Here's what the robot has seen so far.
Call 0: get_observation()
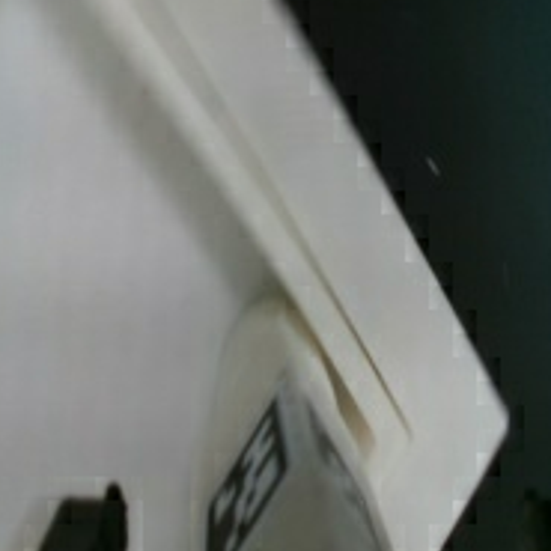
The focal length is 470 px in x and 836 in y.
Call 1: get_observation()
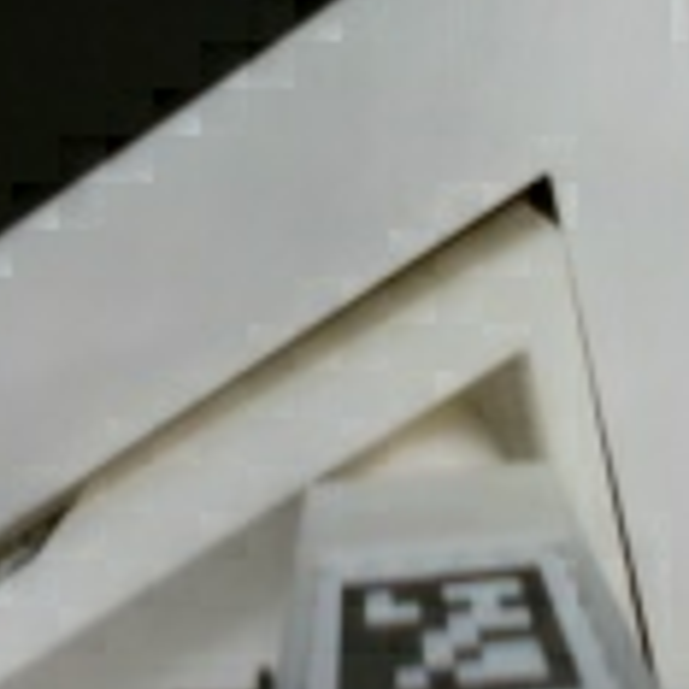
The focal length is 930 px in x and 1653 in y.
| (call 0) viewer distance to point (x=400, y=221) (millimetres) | 121 |
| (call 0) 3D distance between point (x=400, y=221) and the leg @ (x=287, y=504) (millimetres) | 61 |
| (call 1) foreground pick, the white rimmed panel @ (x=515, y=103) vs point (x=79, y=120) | white rimmed panel @ (x=515, y=103) |
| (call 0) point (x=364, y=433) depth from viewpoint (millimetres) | 129 |
